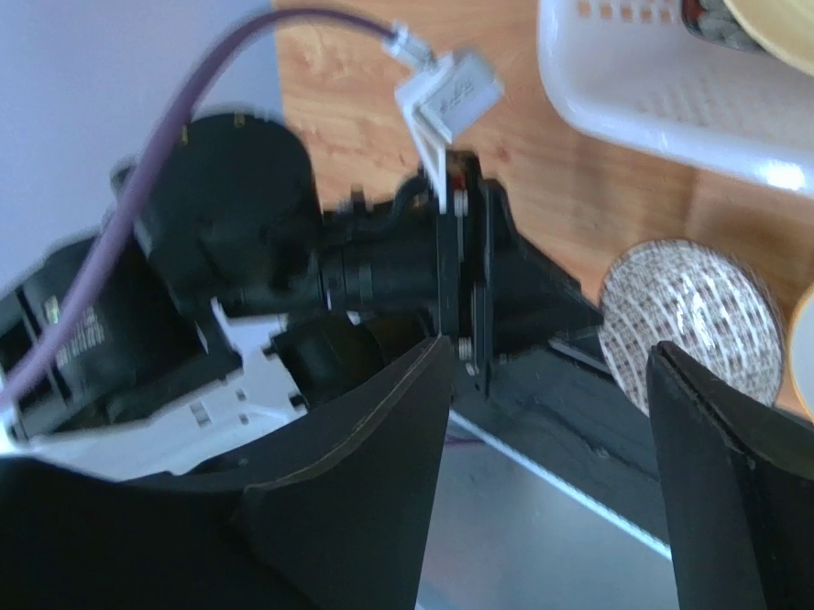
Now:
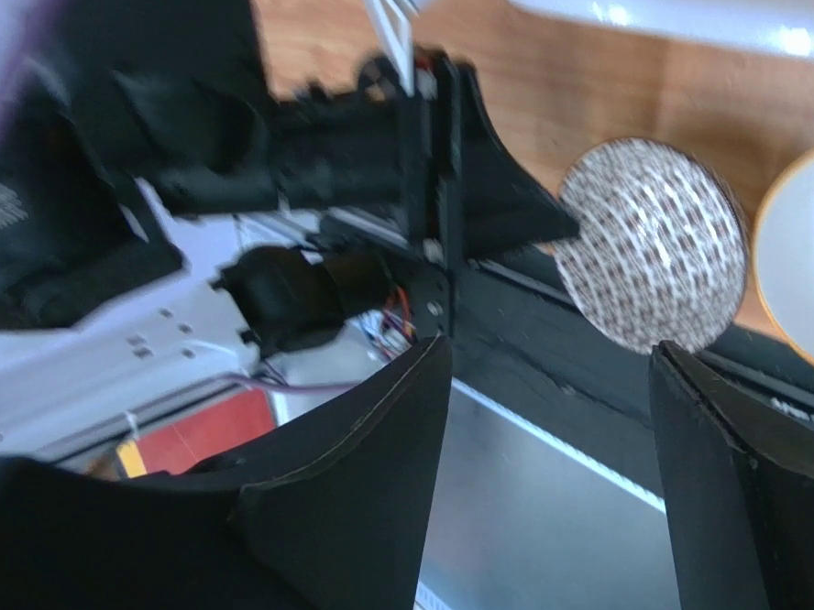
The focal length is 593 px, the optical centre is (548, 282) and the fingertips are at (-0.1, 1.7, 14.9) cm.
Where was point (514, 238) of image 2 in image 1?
[542, 332]
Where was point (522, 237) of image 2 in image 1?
[550, 330]
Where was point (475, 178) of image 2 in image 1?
[505, 282]
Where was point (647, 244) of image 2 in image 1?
[684, 325]
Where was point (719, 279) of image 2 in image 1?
[752, 363]
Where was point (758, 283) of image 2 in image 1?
[793, 377]
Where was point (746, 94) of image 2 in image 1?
[779, 197]
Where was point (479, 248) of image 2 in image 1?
[509, 344]
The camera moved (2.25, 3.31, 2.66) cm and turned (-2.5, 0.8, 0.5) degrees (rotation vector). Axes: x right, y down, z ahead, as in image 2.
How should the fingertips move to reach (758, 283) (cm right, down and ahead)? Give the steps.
Same point in image 1: (793, 377)
Lens distortion: small
Corrected for the turn = (793, 377) rotated by (2.5, -0.8, -0.5) degrees = (783, 348)
Disparity in y = 348 − 283 = 65 px
Pixels from centre = 348 − 282 = 66 px
Depth = (focal length × move down − pixels from centre × move ahead) ÷ disparity = (593 × 3.31 − 66 × 2.66) ÷ 65 = (1962.83 − 175.56) ÷ 65 = 1787.27 ÷ 65 = 27.5 cm
Right of the camera = (x − centre x) × depth ÷ focal length = (758 − 548) × 27.5 ÷ 593 = 9.7 cm
Down from the camera = (y − centre y) × depth ÷ focal length = (283 − 282) × 27.5 ÷ 593 = 0.0 cm
Offset = (right, down, depth) − fingertips = (9.7, 0.0, 27.5) − (-0.1, 1.7, 14.9) = (9.8, -1.7, 12.6) cm
Would the fingertips close on that exact spot? no
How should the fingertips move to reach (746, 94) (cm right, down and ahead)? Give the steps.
Same point in image 1: (779, 197)
Lens distortion: small
Corrected for the turn = (779, 197) rotated by (2.5, -0.8, -0.5) degrees = (770, 169)
Disparity in y = 169 − 94 = 75 px
Pixels from centre = 169 − 282 = -113 px
Depth = (focal length × move down − pixels from centre × move ahead) ÷ disparity = (593 × 3.31 − (-113) × 2.66) ÷ 75 = (1962.83 − (-300.58)) ÷ 75 = 2263.41 ÷ 75 = 30.2 cm
Right of the camera = (x − centre x) × depth ÷ focal length = (746 − 548) × 30.2 ÷ 593 = 10.1 cm
Down from the camera = (y − centre y) × depth ÷ focal length = (94 − 282) × 30.2 ÷ 593 = -9.6 cm
Offset = (right, down, depth) − fingertips = (10.1, -9.6, 30.2) − (-0.1, 1.7, 14.9) = (10.2, -11.3, 15.3) cm
Would the fingertips close on that exact spot? no
